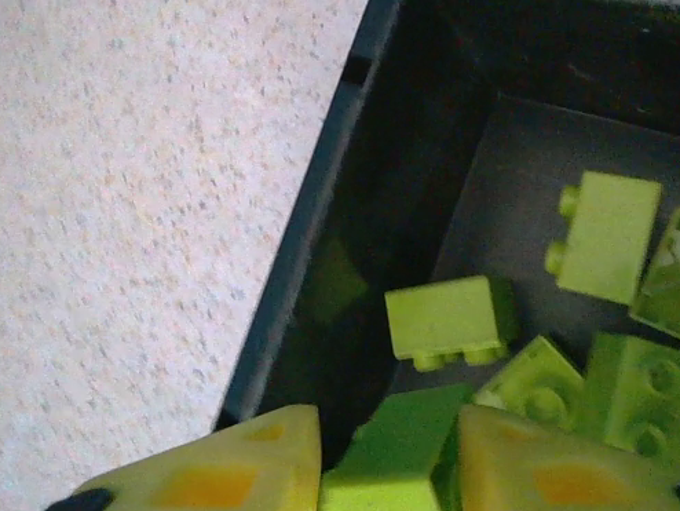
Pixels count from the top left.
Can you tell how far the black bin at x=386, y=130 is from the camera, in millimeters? 132 mm
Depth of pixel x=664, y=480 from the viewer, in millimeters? 62 mm
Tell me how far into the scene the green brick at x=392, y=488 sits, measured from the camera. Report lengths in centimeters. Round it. 8 cm
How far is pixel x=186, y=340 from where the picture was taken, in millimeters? 247 mm
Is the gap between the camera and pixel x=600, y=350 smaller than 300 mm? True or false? True
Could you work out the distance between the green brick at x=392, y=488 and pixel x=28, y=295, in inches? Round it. 11 in
